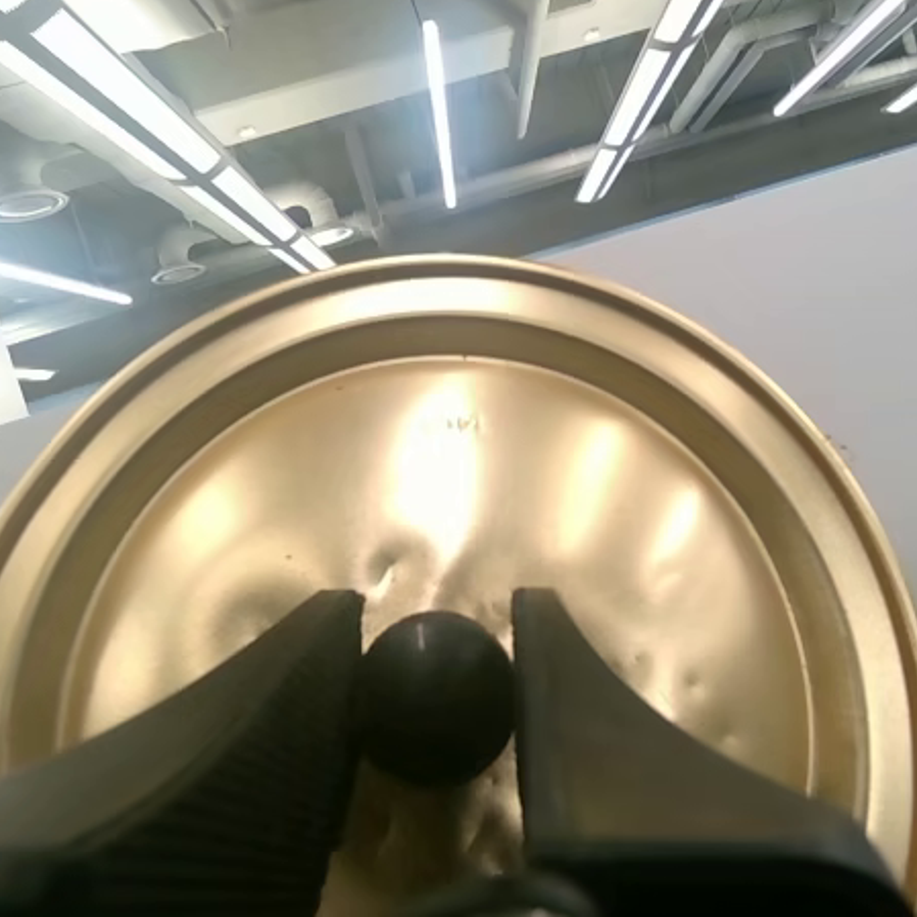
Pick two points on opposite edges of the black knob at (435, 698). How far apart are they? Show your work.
Physical size ≈ 2.5 cm
Endpoints: (435, 611), (435, 787)
Apparent size = 787 − 611 = 176 px
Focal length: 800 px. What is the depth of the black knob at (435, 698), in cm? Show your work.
Depth = focal length × physical size ÷ apparent size = 800 × 2.5 ÷ 176 = 11.4 cm
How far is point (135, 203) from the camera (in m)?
3.983
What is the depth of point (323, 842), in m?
0.103
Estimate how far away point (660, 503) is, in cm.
14.5
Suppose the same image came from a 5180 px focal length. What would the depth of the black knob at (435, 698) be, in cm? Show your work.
Depth = focal length × physical size ÷ apparent size = 5180 × 2.5 ÷ 176 = 73.6 cm
